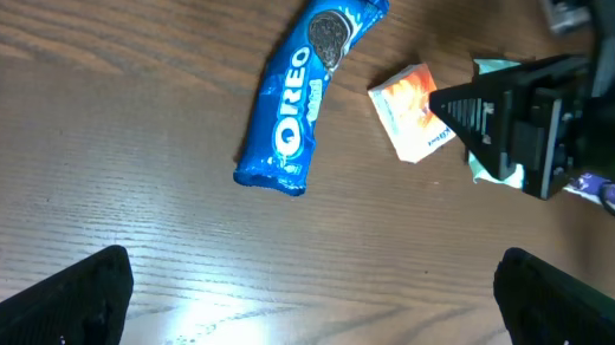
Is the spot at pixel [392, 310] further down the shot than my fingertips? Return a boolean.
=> true
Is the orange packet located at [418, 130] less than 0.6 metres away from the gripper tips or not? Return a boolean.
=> true
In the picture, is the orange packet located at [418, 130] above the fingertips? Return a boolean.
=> true
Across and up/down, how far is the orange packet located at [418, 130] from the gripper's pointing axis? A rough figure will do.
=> right 9 centimetres, then down 7 centimetres
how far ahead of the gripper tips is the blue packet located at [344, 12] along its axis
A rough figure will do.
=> 24 centimetres
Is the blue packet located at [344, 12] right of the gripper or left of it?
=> right
